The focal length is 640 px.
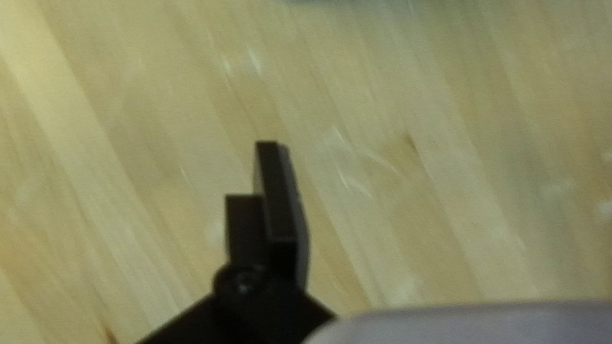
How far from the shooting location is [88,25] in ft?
1.00

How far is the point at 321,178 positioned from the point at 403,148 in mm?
45

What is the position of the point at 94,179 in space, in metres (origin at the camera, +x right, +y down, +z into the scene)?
(-0.110, 0.004, 0.320)

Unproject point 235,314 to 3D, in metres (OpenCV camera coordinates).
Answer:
(-0.011, 0.022, 0.099)

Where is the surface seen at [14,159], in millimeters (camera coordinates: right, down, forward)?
(-151, -6, 312)

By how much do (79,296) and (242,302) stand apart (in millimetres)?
260

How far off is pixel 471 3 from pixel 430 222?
0.373ft

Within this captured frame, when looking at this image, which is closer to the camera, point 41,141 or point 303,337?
point 303,337

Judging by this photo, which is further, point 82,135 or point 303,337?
point 82,135

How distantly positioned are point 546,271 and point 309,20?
186mm

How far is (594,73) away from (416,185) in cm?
10.5

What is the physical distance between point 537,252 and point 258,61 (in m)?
0.18

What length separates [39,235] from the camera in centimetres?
32.2

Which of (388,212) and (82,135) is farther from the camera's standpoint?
(388,212)

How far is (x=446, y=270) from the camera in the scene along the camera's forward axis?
358 millimetres

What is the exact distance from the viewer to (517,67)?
34.1 centimetres

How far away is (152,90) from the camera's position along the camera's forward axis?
31.6 centimetres

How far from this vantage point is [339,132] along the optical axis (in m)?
0.33

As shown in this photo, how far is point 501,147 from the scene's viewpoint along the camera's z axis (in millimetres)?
348

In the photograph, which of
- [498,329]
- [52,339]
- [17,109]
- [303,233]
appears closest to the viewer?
[498,329]

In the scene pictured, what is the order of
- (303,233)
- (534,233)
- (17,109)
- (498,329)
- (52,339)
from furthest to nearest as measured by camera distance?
(534,233) > (52,339) > (17,109) > (303,233) > (498,329)

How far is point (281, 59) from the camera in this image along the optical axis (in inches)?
12.70

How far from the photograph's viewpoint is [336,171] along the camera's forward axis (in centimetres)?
33.8
